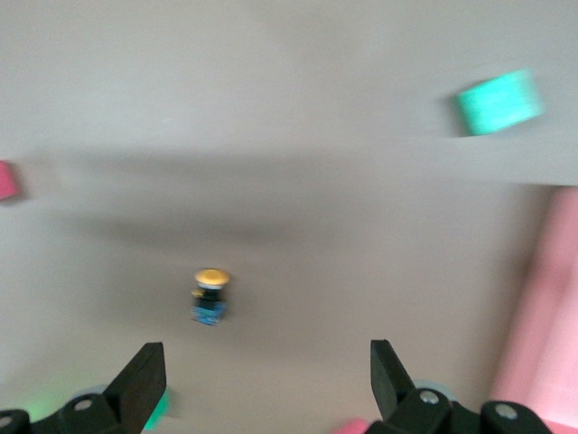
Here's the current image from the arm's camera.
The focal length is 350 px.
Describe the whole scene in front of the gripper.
A small toy figure with a yellow top and blue lower part stands out on a plain greyish surface. A teal block is at the upper right, a bit of something pink shows at the left edge, and a larger pink object is at the right. The black gripper fingers reach in from the bottom.
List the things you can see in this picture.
A small yellow, black and blue toy figure, a teal block, several pink objects, part of another green item and black gripper fingers.
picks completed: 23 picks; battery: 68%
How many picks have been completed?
23 picks
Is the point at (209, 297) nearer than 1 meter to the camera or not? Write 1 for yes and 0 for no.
1
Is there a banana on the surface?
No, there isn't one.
